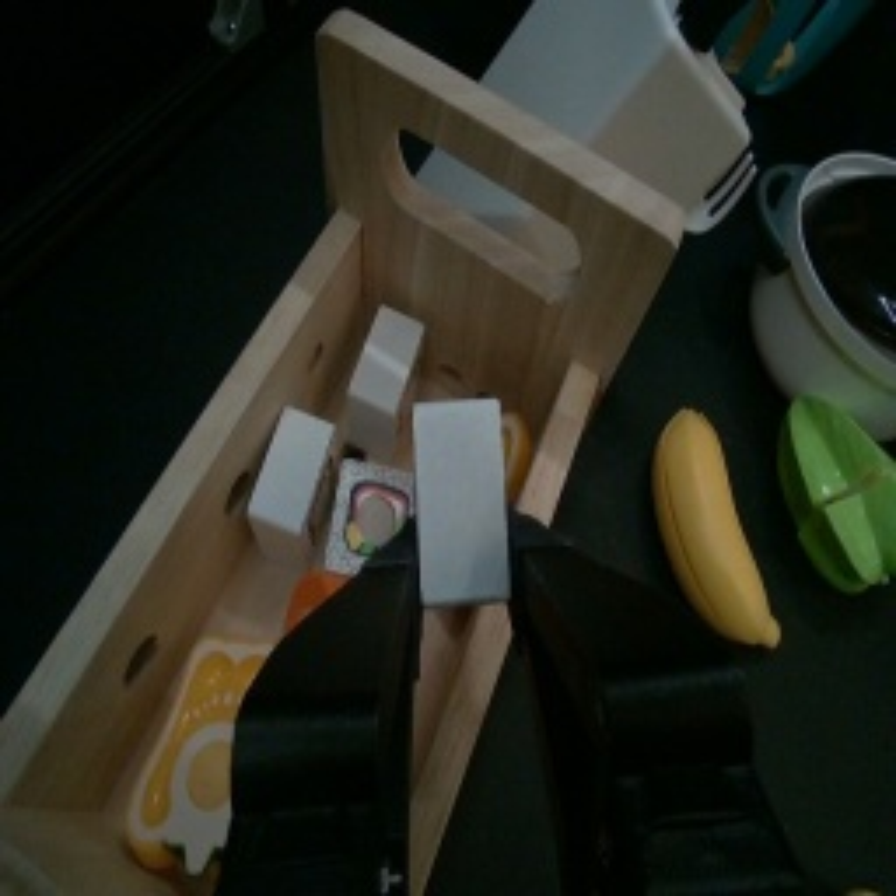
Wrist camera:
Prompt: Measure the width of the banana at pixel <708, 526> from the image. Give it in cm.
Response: 3.2 cm

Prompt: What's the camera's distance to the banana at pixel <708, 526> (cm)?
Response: 23.9 cm

